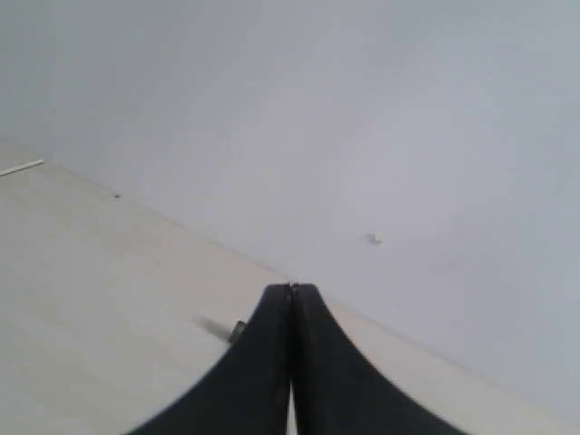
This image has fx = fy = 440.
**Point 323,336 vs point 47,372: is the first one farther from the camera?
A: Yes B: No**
B

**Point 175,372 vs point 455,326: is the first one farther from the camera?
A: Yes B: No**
B

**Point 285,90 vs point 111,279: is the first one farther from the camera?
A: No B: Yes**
B

